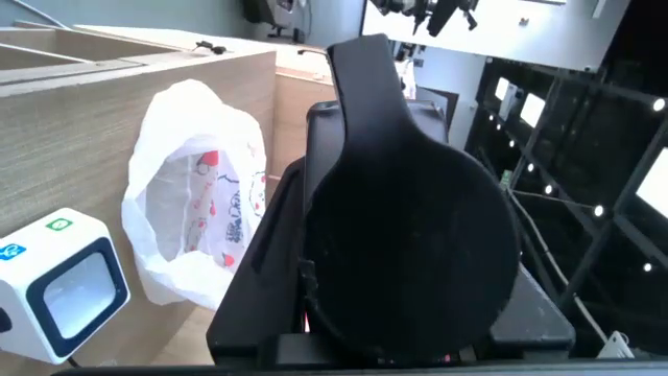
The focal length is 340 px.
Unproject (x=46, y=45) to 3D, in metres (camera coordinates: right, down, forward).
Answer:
(-0.730, -0.358, 0.856)

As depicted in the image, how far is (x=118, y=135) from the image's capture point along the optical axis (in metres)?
0.404

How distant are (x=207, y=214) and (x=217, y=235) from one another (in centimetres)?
4.2

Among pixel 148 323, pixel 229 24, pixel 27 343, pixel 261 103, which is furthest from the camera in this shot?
pixel 229 24

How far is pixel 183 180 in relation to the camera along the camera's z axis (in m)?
0.546

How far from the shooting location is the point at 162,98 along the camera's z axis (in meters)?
0.417

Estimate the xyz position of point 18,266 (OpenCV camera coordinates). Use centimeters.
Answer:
(-26.2, 6.7, 27.9)

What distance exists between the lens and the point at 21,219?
316mm

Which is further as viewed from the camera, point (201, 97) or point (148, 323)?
point (148, 323)

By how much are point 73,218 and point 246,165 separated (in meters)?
0.220

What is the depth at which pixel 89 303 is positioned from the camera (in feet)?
1.111

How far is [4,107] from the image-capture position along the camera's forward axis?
28.3 cm

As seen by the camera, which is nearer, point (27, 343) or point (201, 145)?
point (27, 343)

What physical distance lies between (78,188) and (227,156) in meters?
0.223

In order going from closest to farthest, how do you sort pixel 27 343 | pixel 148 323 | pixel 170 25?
pixel 27 343 < pixel 148 323 < pixel 170 25

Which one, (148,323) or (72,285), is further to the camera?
(148,323)

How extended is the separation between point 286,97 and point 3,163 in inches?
24.98

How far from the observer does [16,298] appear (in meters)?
0.275

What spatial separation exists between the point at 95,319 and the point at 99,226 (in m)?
0.097

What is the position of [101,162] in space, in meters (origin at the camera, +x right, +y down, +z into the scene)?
(-0.268, -0.027, 0.391)

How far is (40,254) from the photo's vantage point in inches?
11.60

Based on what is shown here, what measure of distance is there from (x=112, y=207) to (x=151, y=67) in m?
0.188

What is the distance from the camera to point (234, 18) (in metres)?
1.916
